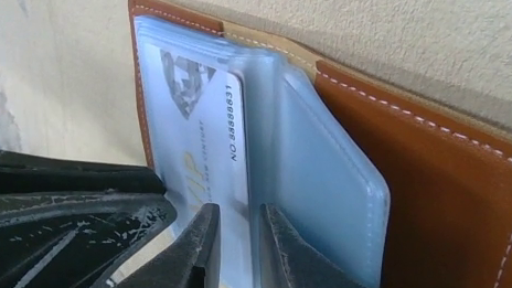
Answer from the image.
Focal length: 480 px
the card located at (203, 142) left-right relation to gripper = left
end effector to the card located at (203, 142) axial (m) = 0.019
